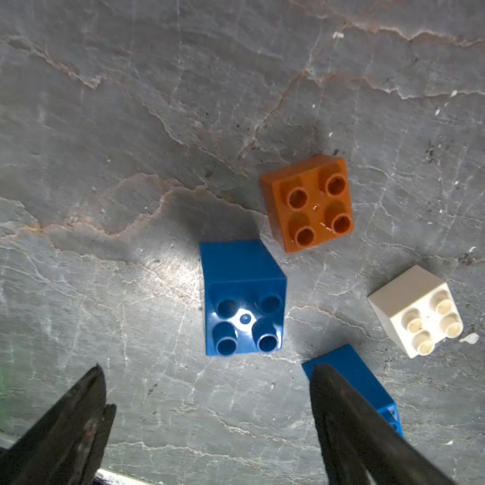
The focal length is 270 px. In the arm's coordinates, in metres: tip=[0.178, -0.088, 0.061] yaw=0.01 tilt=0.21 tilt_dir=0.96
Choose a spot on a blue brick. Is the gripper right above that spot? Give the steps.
Blue brick: pixel (243, 298)
Spot straight below the gripper: (198, 303)
Gap right in the image ≈ 0.014 m
Gap up in the image ≈ 0.025 m
Image right, in the arm's axes = (cos(yaw), sin(yaw)) = (cos(0.01), sin(0.01)) = (1.000, 0.010)
Image up, in the arm's axes = (-sin(yaw), cos(yaw)) = (-0.010, 1.000)
Move = gap right * image right + gap up * image up = 0.014 * (1.000, 0.010) + 0.025 * (-0.010, 1.000) = (0.014, 0.025) m
Target = tip + move = (0.178, -0.088) + (0.014, 0.025) = (0.192, -0.063) m
Length of the move = sqrt(0.014^2 + 0.025^2) = 0.029 m
Lined up (within 0.02 m)? 0.029 >= 0.02, so no
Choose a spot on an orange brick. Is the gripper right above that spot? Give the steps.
Orange brick: pixel (306, 203)
Spot straight below the gripper: (198, 303)
Gap right in the image ≈ 0.042 m
Gap up in the image ≈ 0.055 m
Image right, in the arm's axes = (cos(yaw), sin(yaw)) = (cos(0.01), sin(0.01)) = (1.000, 0.010)
Image up, in the arm's axes = (-sin(yaw), cos(yaw)) = (-0.010, 1.000)
Move = gap right * image right + gap up * image up = 0.042 * (1.000, 0.010) + 0.055 * (-0.010, 1.000) = (0.041, 0.055) m
Target = tip + move = (0.178, -0.088) + (0.041, 0.055) = (0.219, -0.033) m
Length of the move = sqrt(0.041^2 + 0.055^2) = 0.069 m
Lined up (within 0.02 m)? 0.069 >= 0.02, so no
